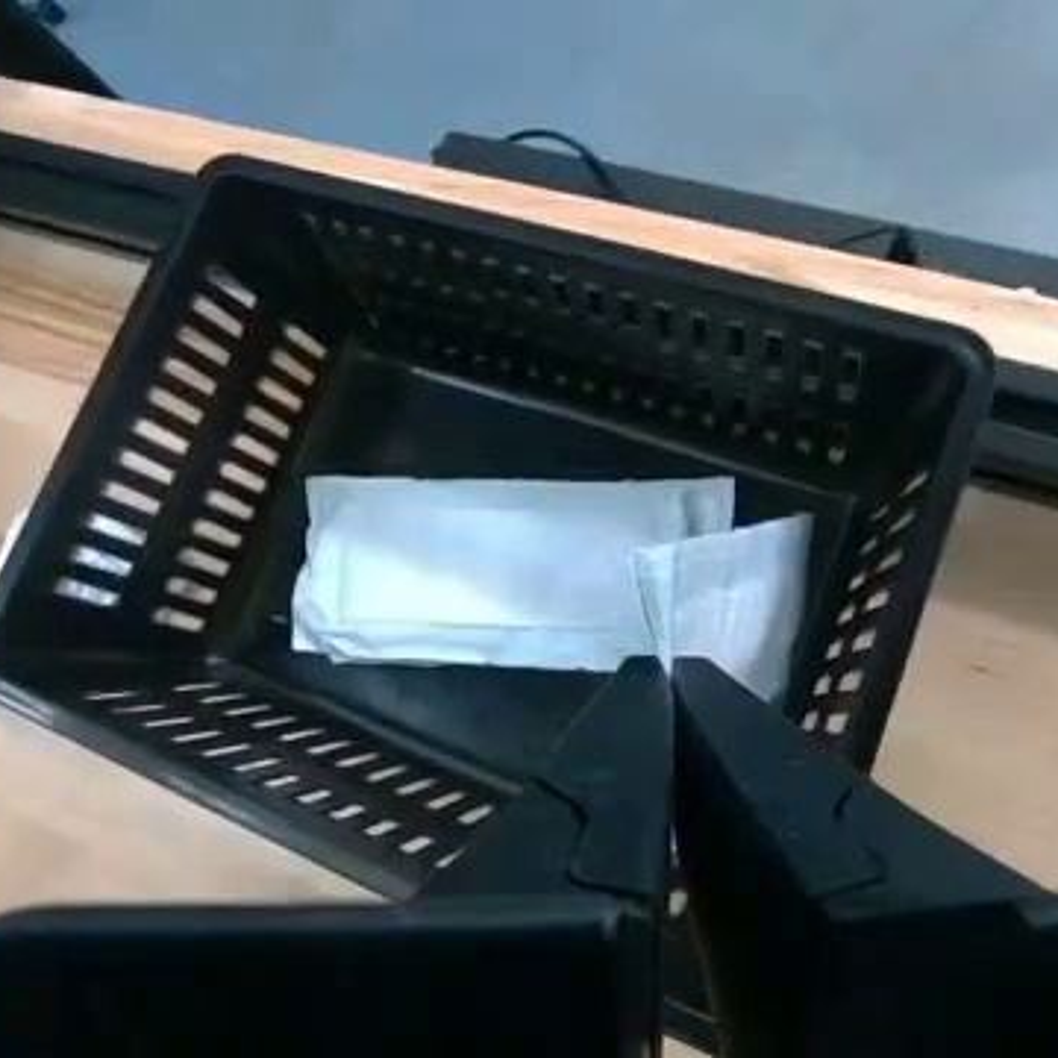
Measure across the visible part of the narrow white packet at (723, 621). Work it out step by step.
Real size ≈ 3.0 cm
Endpoints: (652, 636), (805, 604)
Apparent size = √((805 − 652)² + (636 − 604)²) = 156 px
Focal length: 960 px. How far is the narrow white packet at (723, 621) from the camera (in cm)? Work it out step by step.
Distance = focal length × real size / apparent size = 960 × 3.0 / 156 = 18.5 cm
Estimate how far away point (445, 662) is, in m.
0.197
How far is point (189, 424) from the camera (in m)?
0.193
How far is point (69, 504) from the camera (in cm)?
17.6
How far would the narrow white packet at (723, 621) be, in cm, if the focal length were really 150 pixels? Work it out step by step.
Distance = focal length × real size / apparent size = 150 × 3.0 / 156 = 2.9 cm
